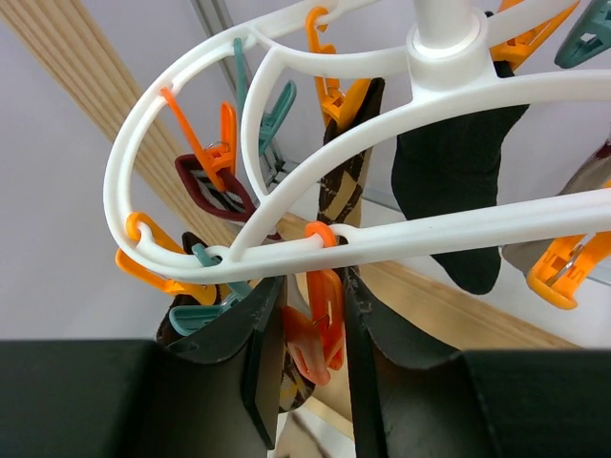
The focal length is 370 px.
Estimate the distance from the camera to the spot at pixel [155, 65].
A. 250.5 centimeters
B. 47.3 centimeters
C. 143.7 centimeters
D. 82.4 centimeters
B
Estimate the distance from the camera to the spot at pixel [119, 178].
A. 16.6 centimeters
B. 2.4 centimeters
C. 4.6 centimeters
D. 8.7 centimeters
A
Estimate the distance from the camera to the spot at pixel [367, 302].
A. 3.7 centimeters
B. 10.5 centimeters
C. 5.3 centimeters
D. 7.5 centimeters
B
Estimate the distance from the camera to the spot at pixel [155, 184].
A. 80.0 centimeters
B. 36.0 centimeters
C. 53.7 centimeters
B
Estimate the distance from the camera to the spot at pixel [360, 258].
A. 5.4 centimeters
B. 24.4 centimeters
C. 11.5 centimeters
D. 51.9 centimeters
C
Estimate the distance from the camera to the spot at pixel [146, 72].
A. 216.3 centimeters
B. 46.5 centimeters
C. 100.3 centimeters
B
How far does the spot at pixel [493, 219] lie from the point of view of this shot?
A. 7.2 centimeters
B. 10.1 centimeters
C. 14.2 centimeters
B
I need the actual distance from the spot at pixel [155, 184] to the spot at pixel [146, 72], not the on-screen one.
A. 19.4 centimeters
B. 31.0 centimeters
A
